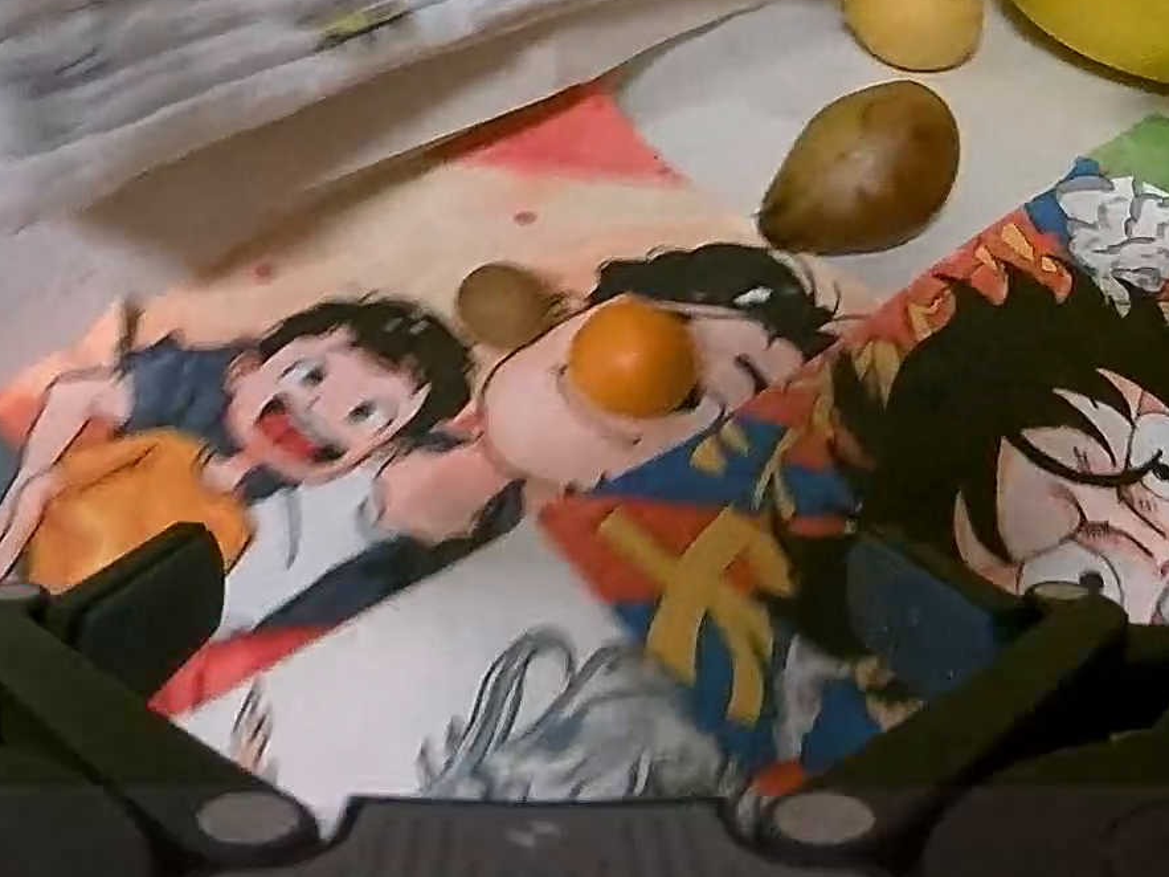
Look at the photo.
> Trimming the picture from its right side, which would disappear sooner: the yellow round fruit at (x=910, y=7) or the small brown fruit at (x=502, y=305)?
The yellow round fruit
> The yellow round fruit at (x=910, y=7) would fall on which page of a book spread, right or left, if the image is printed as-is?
Right
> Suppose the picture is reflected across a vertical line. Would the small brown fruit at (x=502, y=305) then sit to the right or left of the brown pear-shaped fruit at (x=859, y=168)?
Right
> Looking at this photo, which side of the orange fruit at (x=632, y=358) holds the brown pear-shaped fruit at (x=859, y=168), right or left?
Right
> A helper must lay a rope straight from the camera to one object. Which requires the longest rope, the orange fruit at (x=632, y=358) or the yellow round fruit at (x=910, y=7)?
The yellow round fruit
